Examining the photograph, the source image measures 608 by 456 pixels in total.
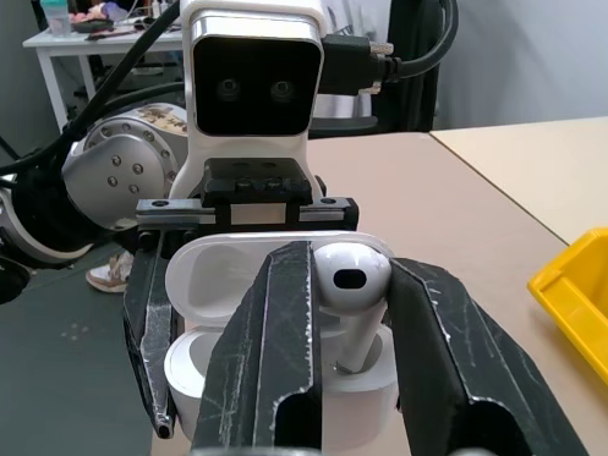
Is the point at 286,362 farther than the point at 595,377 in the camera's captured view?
No

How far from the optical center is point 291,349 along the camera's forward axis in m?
0.064

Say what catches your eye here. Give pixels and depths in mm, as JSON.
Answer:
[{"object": "glossy white earbud", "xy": [350, 281], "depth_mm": 96}]

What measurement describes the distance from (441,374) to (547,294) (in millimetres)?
325

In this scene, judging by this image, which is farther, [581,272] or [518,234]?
[518,234]

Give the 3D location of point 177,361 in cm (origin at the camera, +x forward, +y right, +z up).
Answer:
(11.0, -2.9, -3.0)

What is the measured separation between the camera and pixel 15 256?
280 mm

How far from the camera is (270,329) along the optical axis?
6.7 centimetres

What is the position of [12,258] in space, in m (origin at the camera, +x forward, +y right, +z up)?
(0.281, -0.169, -0.018)

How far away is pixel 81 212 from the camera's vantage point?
0.264 metres

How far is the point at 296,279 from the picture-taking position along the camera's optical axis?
0.264 feet

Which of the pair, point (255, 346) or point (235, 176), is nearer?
point (255, 346)

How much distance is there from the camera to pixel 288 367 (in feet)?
0.200

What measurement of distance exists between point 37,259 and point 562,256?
351 millimetres

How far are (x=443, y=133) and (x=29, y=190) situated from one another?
630 mm

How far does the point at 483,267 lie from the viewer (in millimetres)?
433

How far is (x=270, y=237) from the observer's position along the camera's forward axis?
12.1 centimetres
